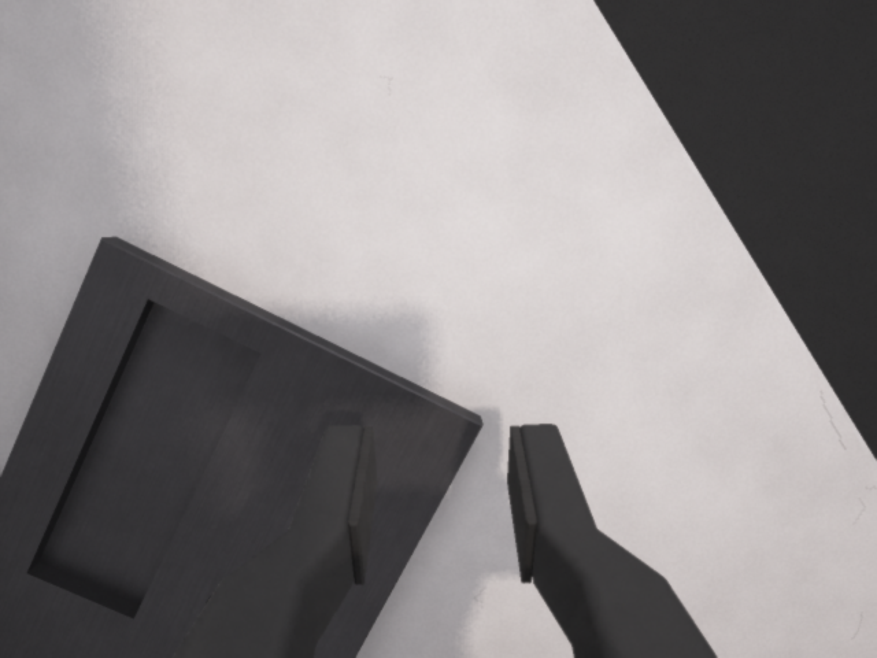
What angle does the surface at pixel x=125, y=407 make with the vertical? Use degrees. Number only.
90
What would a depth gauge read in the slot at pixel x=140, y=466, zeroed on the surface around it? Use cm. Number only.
0.5
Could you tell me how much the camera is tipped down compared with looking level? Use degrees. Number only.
80
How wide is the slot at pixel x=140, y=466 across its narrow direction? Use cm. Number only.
3.1
